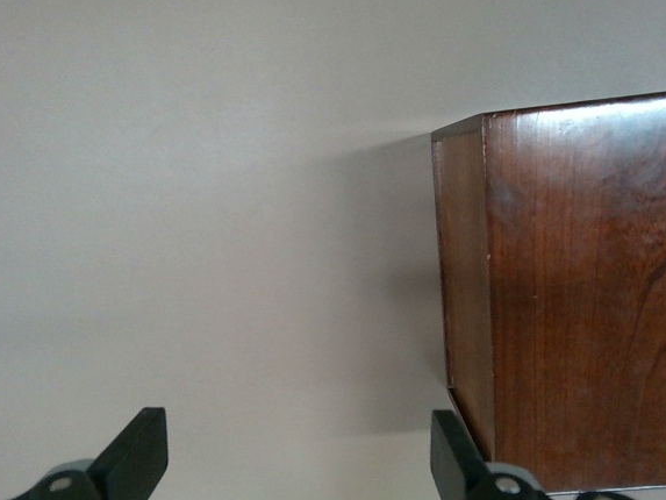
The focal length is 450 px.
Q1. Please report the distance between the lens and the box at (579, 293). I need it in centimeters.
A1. 37.4

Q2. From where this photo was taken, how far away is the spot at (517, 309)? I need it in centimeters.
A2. 37.9

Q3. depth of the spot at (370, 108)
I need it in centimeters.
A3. 55.7

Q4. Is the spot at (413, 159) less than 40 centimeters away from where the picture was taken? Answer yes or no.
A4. no

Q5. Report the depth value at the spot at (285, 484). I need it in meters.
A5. 0.656

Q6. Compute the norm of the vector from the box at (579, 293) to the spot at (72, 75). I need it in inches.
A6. 24.2

